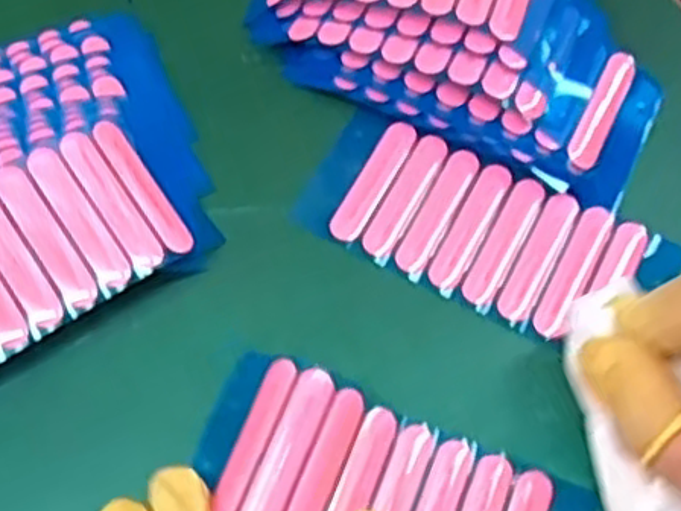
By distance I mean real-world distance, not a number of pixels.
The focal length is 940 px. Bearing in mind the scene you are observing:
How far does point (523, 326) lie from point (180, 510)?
12.2 centimetres

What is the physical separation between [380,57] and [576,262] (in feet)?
0.31

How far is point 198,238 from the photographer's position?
30.2 cm

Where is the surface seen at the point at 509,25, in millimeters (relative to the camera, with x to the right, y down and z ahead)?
(56, -76, 323)

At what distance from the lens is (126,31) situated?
342mm

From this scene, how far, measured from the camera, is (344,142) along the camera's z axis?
0.33m

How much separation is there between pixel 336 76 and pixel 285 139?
0.093ft

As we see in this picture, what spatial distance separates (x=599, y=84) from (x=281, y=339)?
0.468ft

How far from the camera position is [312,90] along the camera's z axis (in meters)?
0.34

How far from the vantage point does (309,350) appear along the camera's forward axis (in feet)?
0.96

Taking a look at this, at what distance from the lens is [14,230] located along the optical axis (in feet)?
0.93

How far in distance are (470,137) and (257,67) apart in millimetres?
81

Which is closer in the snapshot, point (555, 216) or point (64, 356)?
point (64, 356)

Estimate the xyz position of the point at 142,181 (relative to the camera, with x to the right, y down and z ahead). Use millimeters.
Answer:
(-64, -24, 300)

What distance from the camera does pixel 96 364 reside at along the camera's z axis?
11.13 inches

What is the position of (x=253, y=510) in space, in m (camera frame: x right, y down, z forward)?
(-0.024, 0.070, 0.255)

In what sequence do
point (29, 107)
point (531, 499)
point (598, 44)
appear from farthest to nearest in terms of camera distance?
1. point (598, 44)
2. point (29, 107)
3. point (531, 499)

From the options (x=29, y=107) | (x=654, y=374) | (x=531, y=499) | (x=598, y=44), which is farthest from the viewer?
(x=598, y=44)

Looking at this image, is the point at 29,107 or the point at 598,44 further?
the point at 598,44

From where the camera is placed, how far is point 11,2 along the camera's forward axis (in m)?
0.34

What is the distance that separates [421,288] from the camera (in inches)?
12.04

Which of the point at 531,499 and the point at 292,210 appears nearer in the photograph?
the point at 531,499

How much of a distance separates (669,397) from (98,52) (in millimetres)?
217
